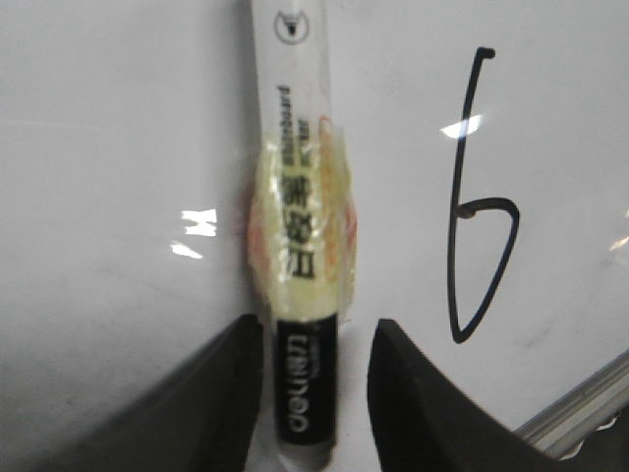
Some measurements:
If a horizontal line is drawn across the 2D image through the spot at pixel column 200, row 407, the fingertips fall above it.
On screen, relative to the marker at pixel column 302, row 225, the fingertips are lower.
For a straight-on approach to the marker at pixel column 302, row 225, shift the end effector 2 millimetres to the left and 37 millimetres up.
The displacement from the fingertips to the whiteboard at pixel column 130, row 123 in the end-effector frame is 35 millimetres to the left, 56 millimetres up and 4 millimetres back.
